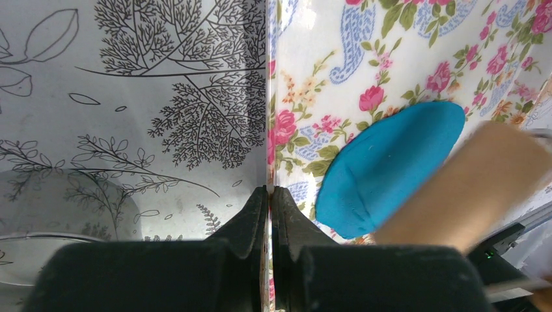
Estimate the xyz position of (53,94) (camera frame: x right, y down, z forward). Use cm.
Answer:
(-7.3, -2.1, 9.0)

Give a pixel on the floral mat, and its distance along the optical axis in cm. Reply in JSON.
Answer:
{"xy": [339, 39], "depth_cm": 12.0}

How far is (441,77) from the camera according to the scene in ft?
0.526

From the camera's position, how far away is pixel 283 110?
130mm

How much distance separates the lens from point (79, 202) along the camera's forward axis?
103mm

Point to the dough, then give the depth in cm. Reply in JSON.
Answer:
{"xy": [385, 169], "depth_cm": 18.3}

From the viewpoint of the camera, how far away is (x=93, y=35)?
87 millimetres

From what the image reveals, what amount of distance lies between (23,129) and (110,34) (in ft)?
0.142

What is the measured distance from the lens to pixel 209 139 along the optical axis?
0.124m

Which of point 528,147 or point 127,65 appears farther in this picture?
point 528,147

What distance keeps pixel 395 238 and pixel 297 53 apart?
114 millimetres

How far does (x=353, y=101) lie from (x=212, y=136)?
0.073 meters

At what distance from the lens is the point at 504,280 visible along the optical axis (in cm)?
37.3

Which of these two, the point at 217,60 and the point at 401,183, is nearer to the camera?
the point at 217,60

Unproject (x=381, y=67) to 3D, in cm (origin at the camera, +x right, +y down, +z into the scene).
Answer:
(5.2, -4.5, 13.8)

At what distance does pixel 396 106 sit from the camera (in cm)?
15.9

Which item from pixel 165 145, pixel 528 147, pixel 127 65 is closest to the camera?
pixel 127 65

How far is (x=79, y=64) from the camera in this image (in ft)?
0.293

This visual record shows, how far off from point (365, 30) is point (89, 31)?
0.105m
